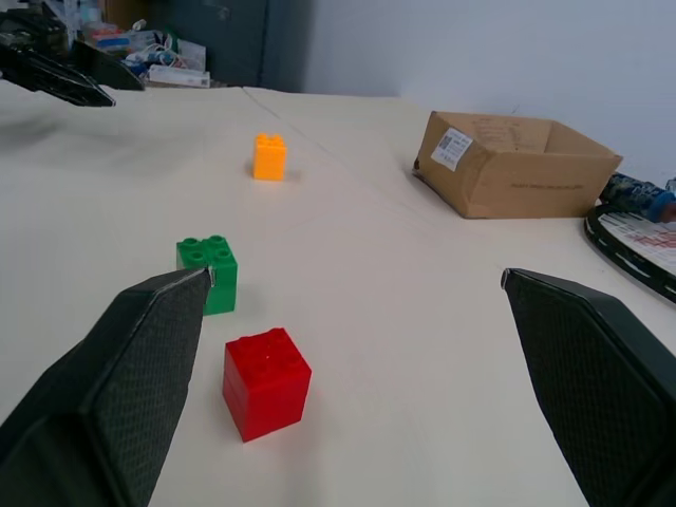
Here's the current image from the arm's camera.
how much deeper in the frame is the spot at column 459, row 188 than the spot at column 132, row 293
0.387 metres

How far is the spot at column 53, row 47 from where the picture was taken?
0.349 metres

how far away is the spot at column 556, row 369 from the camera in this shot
0.078 metres

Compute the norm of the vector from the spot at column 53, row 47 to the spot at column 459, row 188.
0.405 metres

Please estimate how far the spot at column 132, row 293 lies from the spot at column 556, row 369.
0.079 metres

